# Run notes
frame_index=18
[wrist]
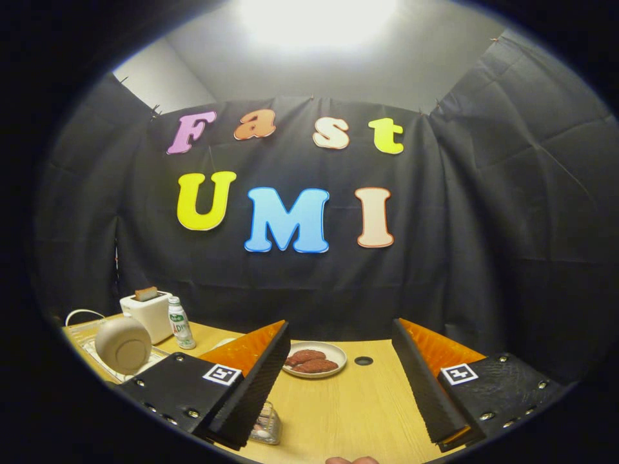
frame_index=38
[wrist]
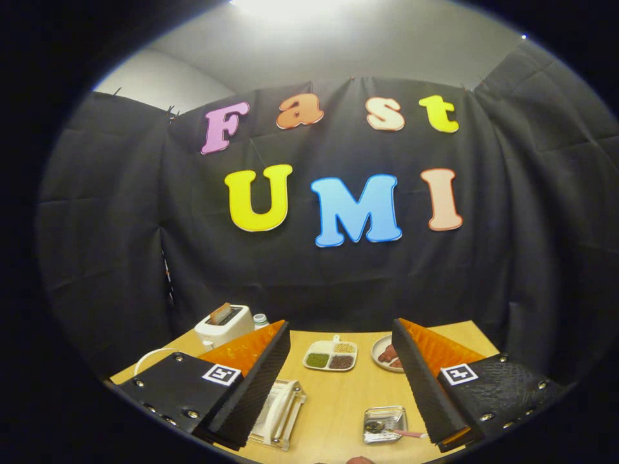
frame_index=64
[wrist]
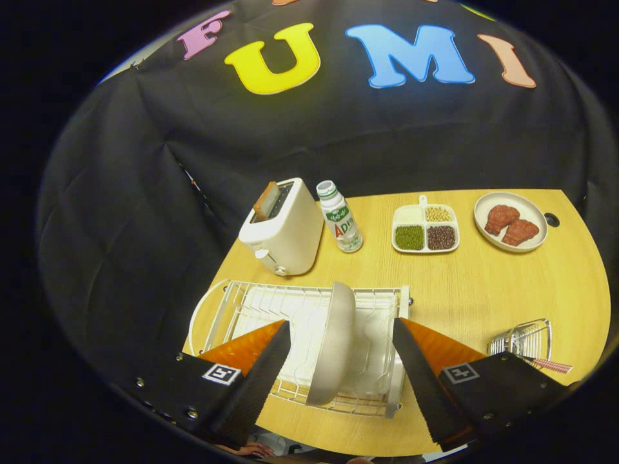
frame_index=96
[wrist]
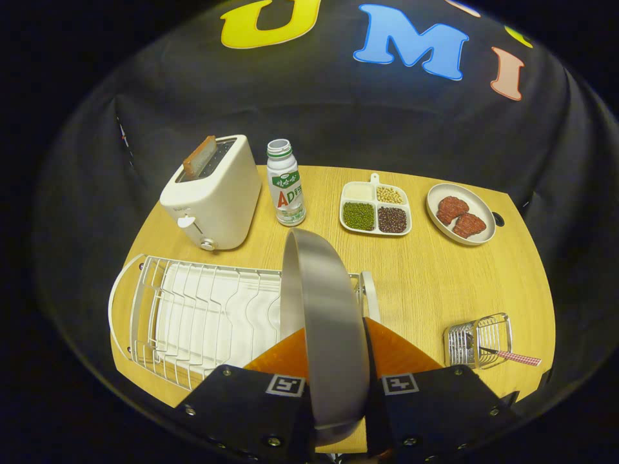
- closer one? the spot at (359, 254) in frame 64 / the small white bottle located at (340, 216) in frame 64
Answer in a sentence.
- Measured from the camera, the closer of the spot at (359, 254) in frame 64 and the small white bottle located at (340, 216) in frame 64 is the small white bottle located at (340, 216) in frame 64.
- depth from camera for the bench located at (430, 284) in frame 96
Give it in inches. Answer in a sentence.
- The bench located at (430, 284) in frame 96 appears at a camera distance of 13.1 in.
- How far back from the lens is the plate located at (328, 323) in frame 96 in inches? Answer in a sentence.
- From where the picture was taken, the plate located at (328, 323) in frame 96 is about 3.3 in away.
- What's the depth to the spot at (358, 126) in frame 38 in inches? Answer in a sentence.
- The distance between the lens and the spot at (358, 126) in frame 38 is 30.4 in.
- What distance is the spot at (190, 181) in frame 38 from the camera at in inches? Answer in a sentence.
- Measured from the camera, the spot at (190, 181) in frame 38 is 35.7 in away.
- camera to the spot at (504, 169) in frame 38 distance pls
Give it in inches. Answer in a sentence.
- Measured from the camera, the spot at (504, 169) in frame 38 is 23.3 in away.
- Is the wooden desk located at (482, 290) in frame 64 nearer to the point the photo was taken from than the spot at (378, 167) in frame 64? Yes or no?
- Yes
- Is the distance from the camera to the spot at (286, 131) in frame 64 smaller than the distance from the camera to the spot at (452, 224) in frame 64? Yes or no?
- No
